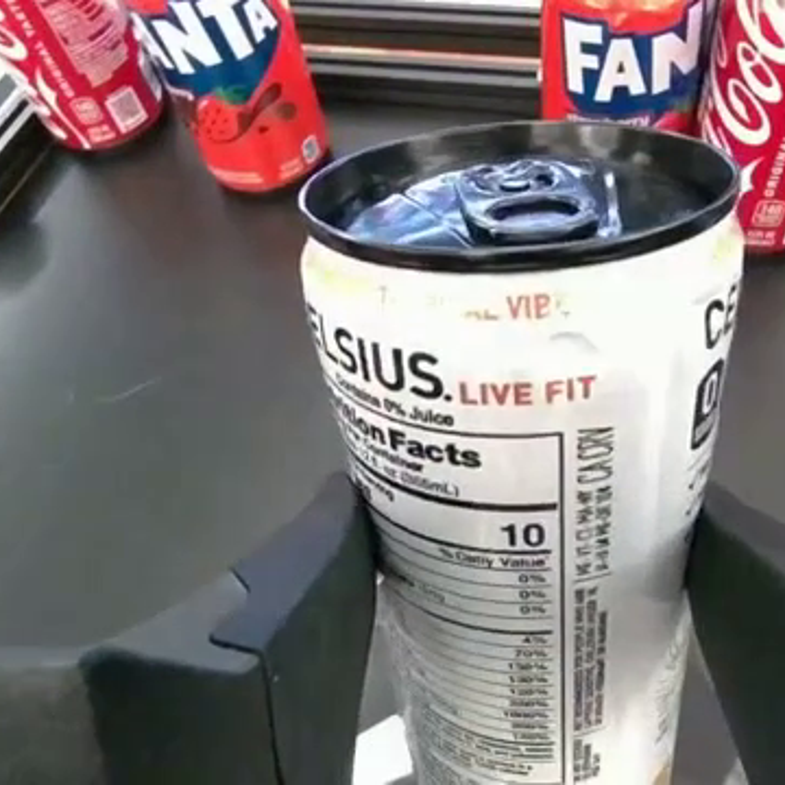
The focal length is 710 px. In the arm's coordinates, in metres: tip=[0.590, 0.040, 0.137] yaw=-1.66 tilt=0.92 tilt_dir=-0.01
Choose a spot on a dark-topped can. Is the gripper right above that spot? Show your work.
Dark-topped can: pixel (520, 269)
Going straight down, the gripper lands at: (532, 523)
Offset right in the image: about 0.001 m
Offset up in the image: about 0.004 m
Image right, in the arm's axes = (cos(yaw), sin(yaw)) = (cos(-1.66), sin(-1.66)) = (-0.089, -0.996)
Image up, in the arm's axes = (-sin(yaw), cos(yaw)) = (0.996, -0.089)
Move = offset right * image right + offset up * image up = 0.001 * (-0.089, -0.996) + 0.004 * (0.996, -0.089) = (0.004, -0.001) m
New position = tip + move = (0.590, 0.040) + (0.004, -0.001) = (0.594, 0.039) m
Length of the move = sqrt(0.004^2 + (-0.001)^2) = 0.004 m
Lined up (within 0.02 m)? 0.004 < 0.02, so yes
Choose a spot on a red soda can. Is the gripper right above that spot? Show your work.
Red soda can: pixel (90, 77)
Going straight down, the gripper lands at: (532, 523)
Offset right in the image: about -0.177 m
Offset up in the image: about 0.233 m
Image right, in the arm's axes = (cos(yaw), sin(yaw)) = (cos(-1.66), sin(-1.66)) = (-0.089, -0.996)
Image up, in the arm's axes = (-sin(yaw), cos(yaw)) = (0.996, -0.089)
Move = offset right * image right + offset up * image up = -0.177 * (-0.089, -0.996) + 0.233 * (0.996, -0.089) = (0.248, 0.156) m
New position = tip + move = (0.590, 0.040) + (0.248, 0.156) = (0.838, 0.196) m
Length of the move = sqrt(0.248^2 + 0.156^2) = 0.293 m
Lined up (within 0.02 m)? 0.293 >= 0.02, so no
